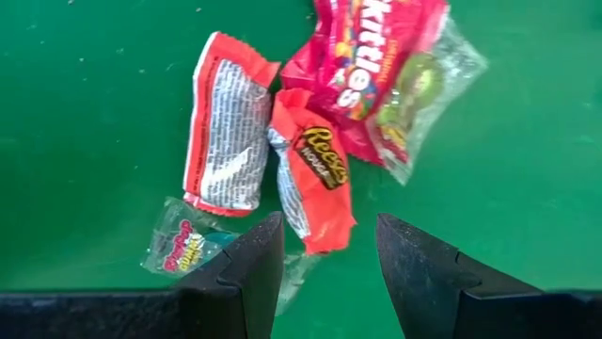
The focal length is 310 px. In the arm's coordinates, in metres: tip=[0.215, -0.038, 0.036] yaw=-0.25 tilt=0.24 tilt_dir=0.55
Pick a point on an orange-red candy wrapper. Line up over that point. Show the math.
Orange-red candy wrapper: pixel (314, 188)
Going straight down, the gripper lands at: (317, 206)
Offset right in the picture ~ -0.001 m
Offset up in the picture ~ 0.008 m
Picture right, in the arm's axes = (cos(yaw), sin(yaw)) = (cos(-0.25), sin(-0.25)) = (0.969, -0.247)
Picture up, in the arm's axes = (-sin(yaw), cos(yaw)) = (0.247, 0.969)
Move = offset right * picture right + offset up * picture up = -0.001 * (0.969, -0.247) + 0.008 * (0.247, 0.969) = (0.001, 0.008) m
Target = tip + move = (0.215, -0.038) + (0.001, 0.008) = (0.216, -0.030) m
Length of the move = sqrt(0.001**2 + 0.008**2) = 0.008 m
Lined up before moving (within 0.02 m)? 0.008 < 0.02, so yes
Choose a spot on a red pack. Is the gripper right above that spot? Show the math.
Red pack: pixel (371, 31)
Going straight down, the gripper lands at: (317, 206)
Offset right in the picture ~ 0.025 m
Offset up in the picture ~ 0.076 m
Picture right, in the arm's axes = (cos(yaw), sin(yaw)) = (cos(-0.25), sin(-0.25)) = (0.969, -0.247)
Picture up, in the arm's axes = (-sin(yaw), cos(yaw)) = (0.247, 0.969)
Move = offset right * picture right + offset up * picture up = 0.025 * (0.969, -0.247) + 0.076 * (0.247, 0.969) = (0.043, 0.067) m
Target = tip + move = (0.215, -0.038) + (0.043, 0.067) = (0.258, 0.029) m
Length of the move = sqrt(0.043**2 + 0.067**2) = 0.080 m
Lined up (within 0.02 m)? 0.080 >= 0.02, so no
